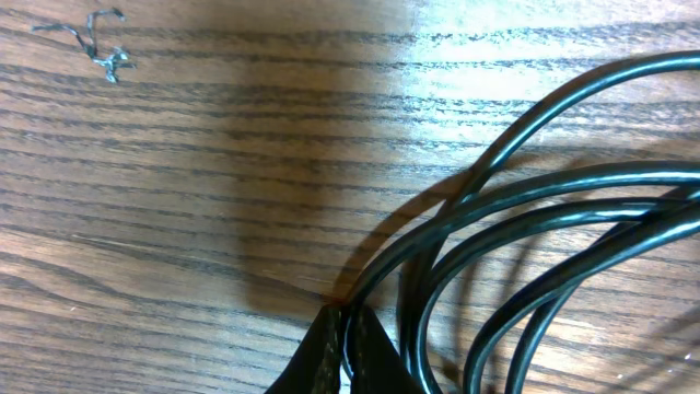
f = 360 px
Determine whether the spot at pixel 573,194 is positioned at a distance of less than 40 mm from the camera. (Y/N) N
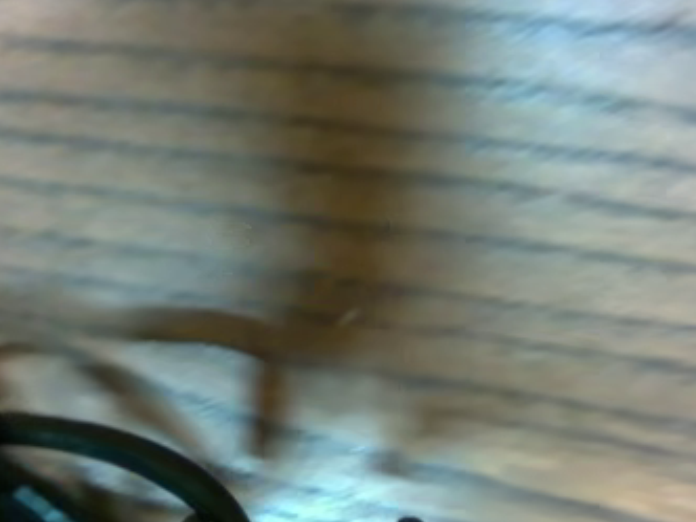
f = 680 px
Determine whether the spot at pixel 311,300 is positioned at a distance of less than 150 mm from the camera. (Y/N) Y
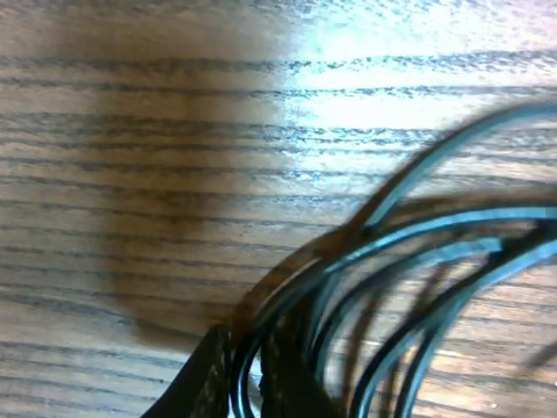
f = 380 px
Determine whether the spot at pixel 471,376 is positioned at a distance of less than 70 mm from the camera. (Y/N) N
